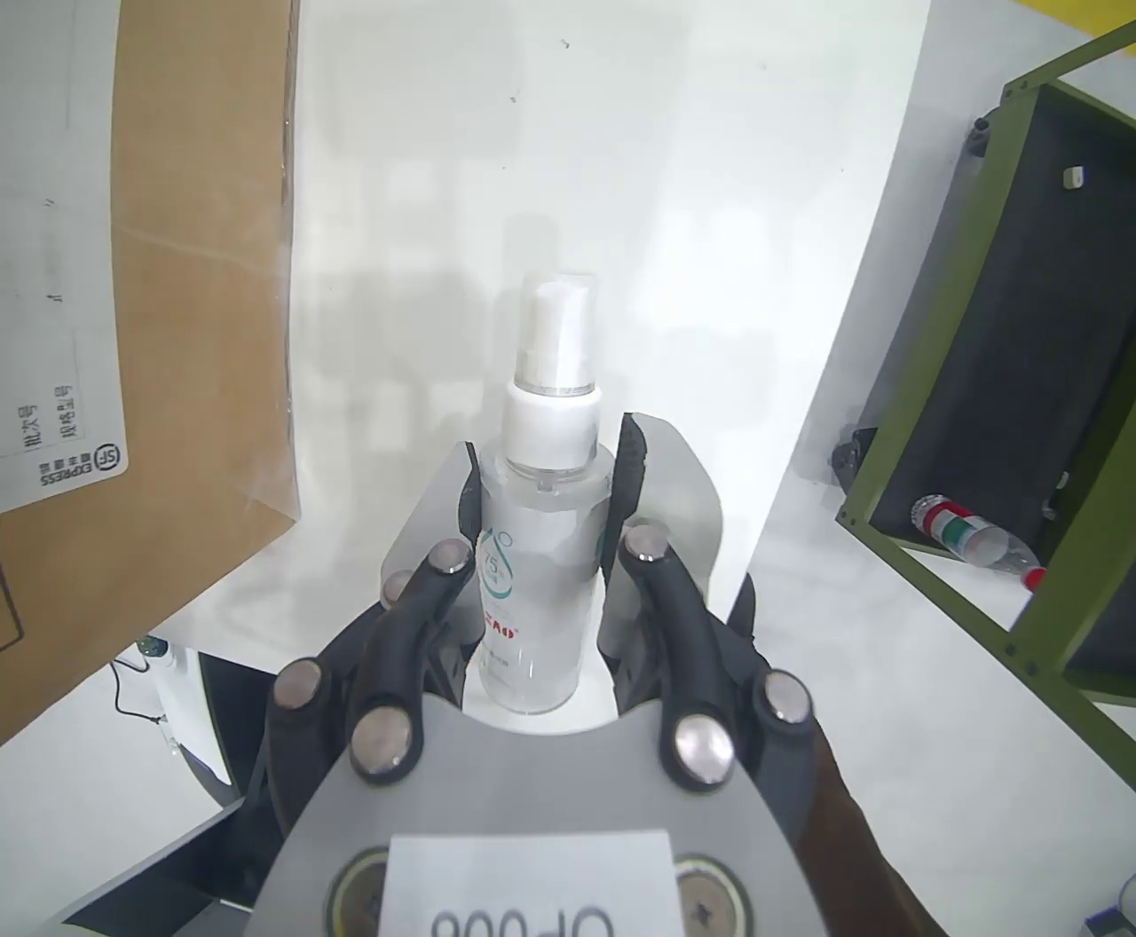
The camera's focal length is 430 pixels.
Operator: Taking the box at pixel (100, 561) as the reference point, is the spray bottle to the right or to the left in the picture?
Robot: right
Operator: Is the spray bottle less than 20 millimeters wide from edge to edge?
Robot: no
